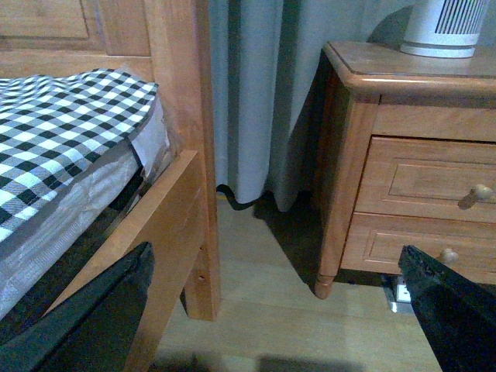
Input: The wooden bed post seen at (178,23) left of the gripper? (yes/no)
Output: Yes.
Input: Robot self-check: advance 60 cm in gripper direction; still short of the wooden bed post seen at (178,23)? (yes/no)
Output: No.
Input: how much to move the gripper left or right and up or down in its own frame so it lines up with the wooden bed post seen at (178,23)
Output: Left: 8.6 cm / up: 5.9 cm.
